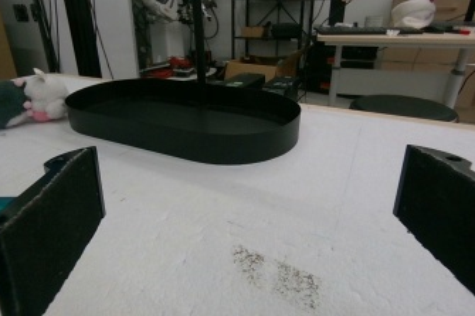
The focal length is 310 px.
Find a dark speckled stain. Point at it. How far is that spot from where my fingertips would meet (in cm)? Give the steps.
Where the fingertips would meet: at (239, 163), depth ≈ 11.2 cm
Dark speckled stain: at (268, 274), depth ≈ 16.7 cm
Ahead = object depth - fingertip depth = 16.7 - 11.2 = 5.5 cm
Right of the fingertips ≈ 2.0 cm
Down from the fingertips ≈ 6.3 cm
Straight-line distance = √(ahead² + right² + down²) = √(5.5² + 2.0² + 6.3²) = 8.6 cm
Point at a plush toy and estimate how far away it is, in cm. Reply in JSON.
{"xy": [7, 102], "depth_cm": 36.1}
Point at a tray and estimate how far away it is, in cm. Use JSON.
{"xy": [214, 123], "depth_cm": 37.2}
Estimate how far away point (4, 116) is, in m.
0.364
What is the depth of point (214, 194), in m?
0.237
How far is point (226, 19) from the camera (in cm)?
327.3
